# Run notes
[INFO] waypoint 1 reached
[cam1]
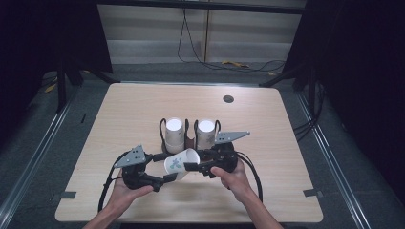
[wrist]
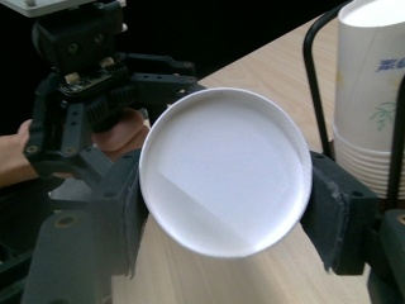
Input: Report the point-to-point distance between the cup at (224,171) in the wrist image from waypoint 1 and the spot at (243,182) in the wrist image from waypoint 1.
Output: 0.6 cm
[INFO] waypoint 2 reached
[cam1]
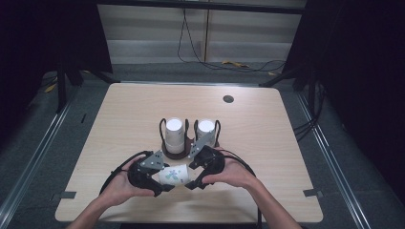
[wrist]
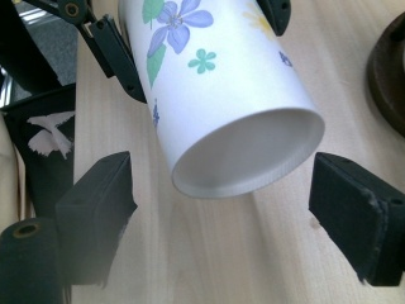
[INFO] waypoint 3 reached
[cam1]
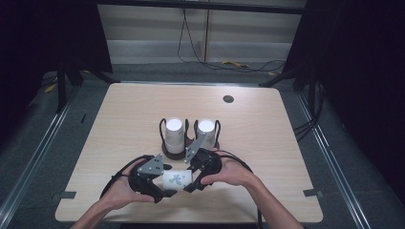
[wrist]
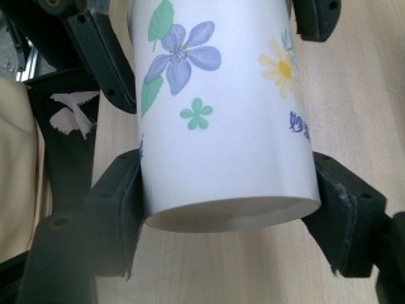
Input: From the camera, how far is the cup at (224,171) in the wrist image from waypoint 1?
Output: 8.0 cm
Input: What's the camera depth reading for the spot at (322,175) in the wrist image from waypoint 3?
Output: 7.7 cm
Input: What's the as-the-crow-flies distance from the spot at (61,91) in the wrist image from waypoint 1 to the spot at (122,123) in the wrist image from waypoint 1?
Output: 4.7 cm
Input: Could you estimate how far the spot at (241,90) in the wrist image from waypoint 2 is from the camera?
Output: 7.7 cm
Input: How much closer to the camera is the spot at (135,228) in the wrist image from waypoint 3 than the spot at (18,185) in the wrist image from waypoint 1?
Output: 28.2 cm
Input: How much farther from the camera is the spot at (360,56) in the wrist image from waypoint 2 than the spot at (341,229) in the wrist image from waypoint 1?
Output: 11.2 cm
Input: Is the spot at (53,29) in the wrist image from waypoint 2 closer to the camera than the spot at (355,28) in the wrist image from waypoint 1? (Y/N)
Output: N
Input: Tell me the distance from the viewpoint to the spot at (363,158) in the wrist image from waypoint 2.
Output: 16.3 cm
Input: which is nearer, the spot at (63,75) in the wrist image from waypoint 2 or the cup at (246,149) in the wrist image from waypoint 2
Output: The cup at (246,149) in the wrist image from waypoint 2
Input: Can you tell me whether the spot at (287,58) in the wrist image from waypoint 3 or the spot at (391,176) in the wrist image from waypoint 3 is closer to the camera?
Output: The spot at (287,58) in the wrist image from waypoint 3
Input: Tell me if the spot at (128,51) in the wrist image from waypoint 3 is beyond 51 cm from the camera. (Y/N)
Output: N
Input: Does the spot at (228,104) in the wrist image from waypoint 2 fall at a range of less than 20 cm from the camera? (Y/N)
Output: Y
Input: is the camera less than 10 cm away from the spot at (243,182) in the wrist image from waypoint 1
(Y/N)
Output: Y
